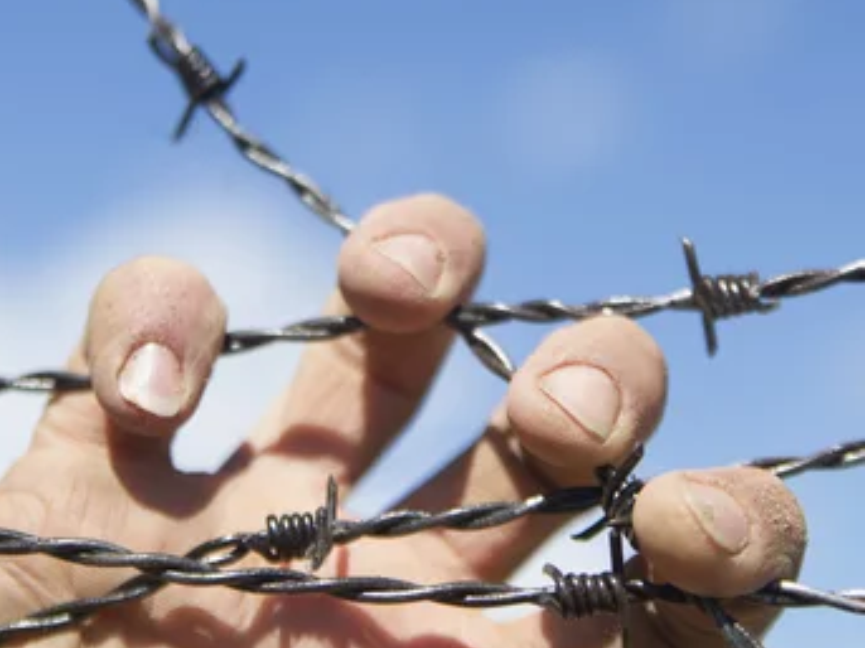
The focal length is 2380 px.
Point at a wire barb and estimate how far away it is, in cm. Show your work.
Location: (722, 296)
Edges: (684, 255), (772, 311)
Span in the image = sqrt((772 - 684)^2 + (311 - 255)^2) = 104 px
Physical span ≈ 1.4 cm
Depth = focal length * physical span / span in the image = 2380 * 1.4 / 104 = 32.0 cm
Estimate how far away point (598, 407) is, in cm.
31.0
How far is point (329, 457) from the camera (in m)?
0.346
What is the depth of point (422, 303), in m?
0.328
